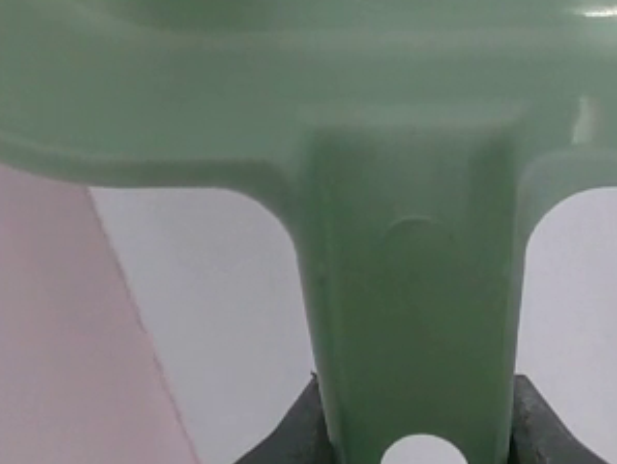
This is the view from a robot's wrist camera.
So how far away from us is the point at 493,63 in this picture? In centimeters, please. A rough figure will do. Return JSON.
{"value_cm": 10}
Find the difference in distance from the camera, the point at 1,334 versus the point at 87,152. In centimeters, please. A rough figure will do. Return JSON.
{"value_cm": 29}
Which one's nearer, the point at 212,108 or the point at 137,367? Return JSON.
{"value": "point at 212,108"}
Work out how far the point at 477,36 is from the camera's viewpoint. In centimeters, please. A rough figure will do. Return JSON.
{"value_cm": 10}
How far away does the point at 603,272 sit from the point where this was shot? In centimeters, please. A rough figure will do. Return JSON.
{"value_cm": 25}
